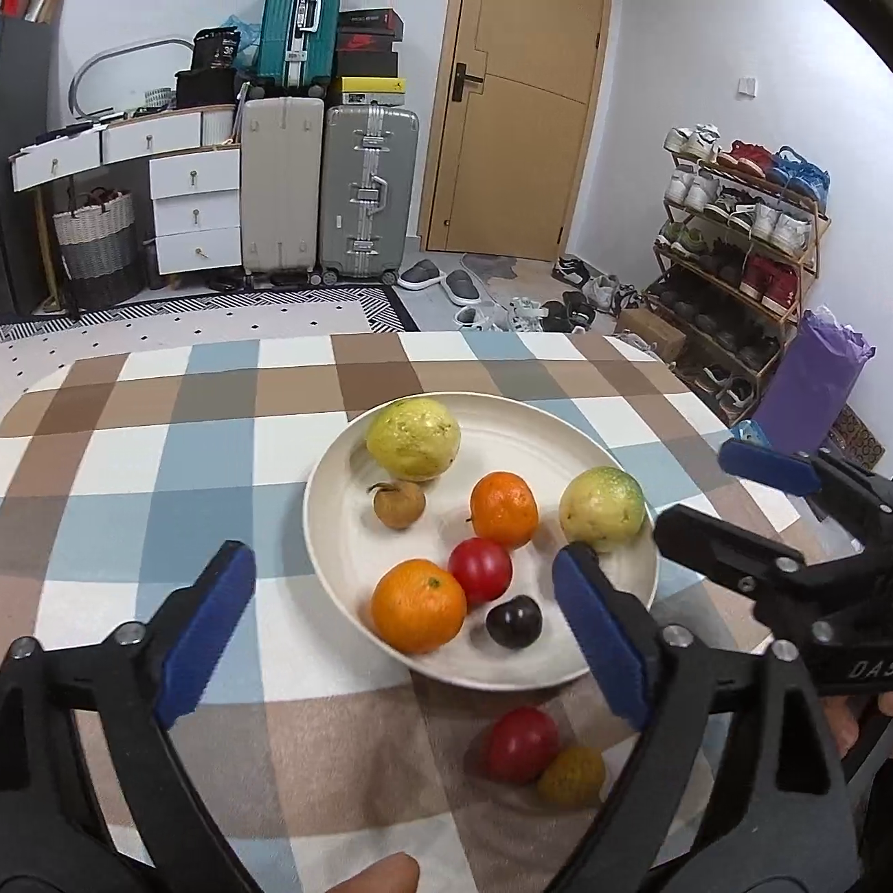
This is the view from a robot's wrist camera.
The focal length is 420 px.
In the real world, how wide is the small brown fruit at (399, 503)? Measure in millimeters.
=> 31 millimeters.
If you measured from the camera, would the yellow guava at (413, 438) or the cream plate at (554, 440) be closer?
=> The yellow guava.
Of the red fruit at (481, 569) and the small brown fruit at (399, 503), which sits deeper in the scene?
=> The small brown fruit.
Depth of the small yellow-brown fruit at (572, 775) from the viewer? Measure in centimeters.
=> 12.5 centimeters.
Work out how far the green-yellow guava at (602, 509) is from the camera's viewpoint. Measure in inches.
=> 8.7 inches.
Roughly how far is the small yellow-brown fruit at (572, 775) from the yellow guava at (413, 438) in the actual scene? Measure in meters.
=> 0.202 meters.
